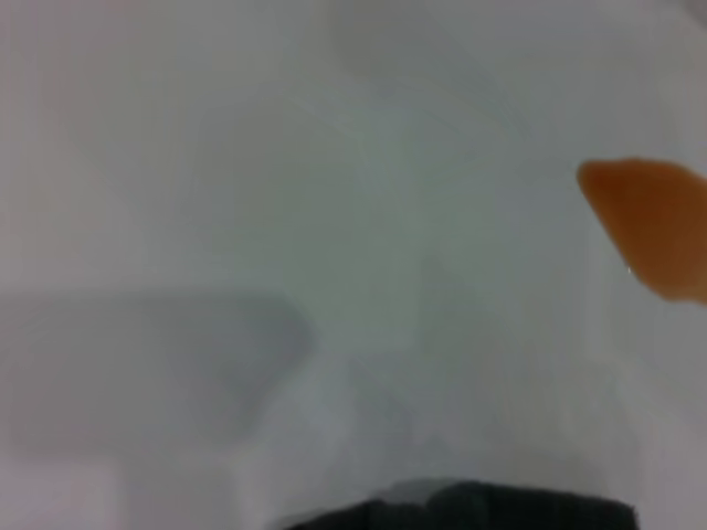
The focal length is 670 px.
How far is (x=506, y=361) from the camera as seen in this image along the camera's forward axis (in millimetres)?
235

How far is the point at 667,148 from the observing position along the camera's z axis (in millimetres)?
275

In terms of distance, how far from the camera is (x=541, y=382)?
23.5 cm

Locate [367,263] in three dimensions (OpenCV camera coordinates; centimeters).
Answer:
(0.8, -0.2, 23.7)

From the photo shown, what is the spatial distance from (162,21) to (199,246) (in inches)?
3.50

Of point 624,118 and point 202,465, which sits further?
point 624,118

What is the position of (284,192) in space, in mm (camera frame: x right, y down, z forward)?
(-22, -27, 239)

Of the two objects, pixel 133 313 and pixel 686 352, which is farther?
pixel 686 352

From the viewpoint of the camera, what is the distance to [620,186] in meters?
0.265

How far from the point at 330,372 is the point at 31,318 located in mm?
95

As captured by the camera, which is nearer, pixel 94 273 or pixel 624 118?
pixel 94 273

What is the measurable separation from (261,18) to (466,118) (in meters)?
0.088

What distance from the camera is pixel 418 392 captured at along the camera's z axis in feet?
0.742

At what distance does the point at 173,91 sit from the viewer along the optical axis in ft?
0.797

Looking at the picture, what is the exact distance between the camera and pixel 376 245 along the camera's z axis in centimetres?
23.9

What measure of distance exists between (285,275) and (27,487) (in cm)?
10.0

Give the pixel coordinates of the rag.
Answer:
(464, 511)

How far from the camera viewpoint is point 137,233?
0.739 ft
